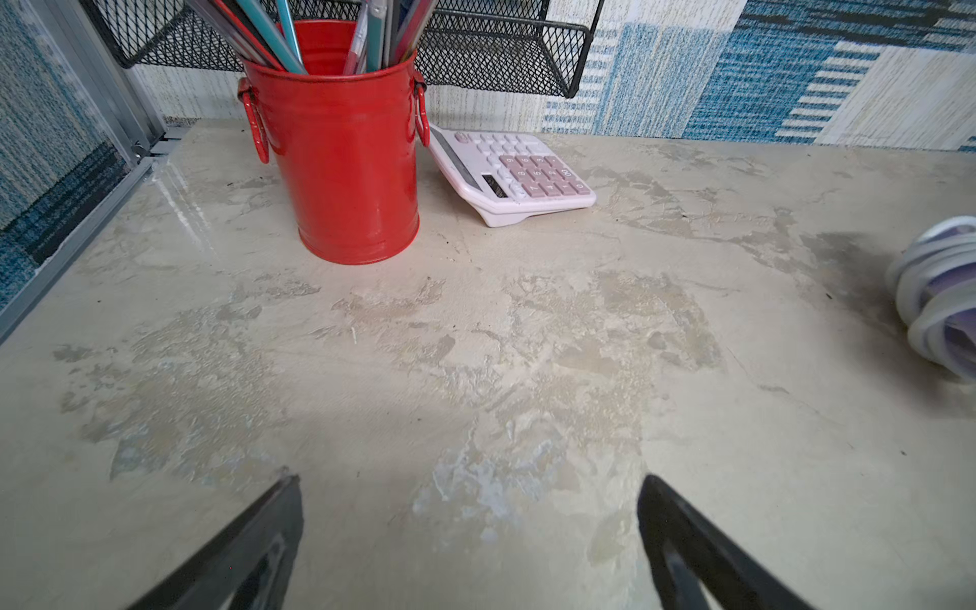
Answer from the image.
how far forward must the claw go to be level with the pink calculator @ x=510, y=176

0.235 m

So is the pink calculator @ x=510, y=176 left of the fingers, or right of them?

right

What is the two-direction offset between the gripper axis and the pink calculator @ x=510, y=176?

right 0.032 m / up 0.043 m

